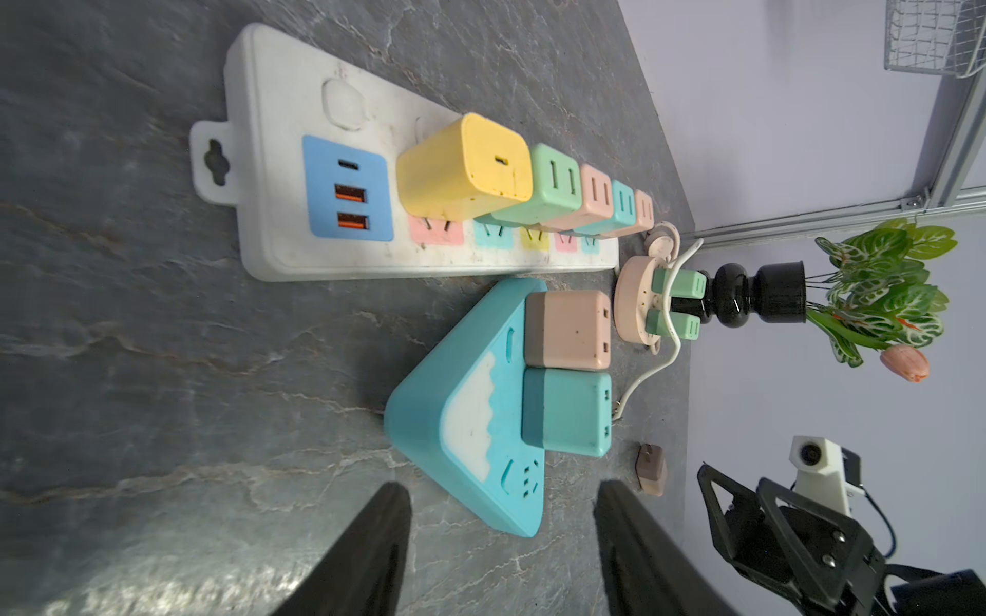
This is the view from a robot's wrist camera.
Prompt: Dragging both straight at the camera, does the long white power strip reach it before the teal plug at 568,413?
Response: Yes

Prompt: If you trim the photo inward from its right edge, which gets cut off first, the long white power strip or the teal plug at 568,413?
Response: The teal plug

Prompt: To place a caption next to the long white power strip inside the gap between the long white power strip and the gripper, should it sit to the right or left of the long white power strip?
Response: Right

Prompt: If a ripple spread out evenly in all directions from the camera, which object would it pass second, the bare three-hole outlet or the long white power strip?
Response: The bare three-hole outlet

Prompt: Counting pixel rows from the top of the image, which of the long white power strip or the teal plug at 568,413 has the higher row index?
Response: The teal plug

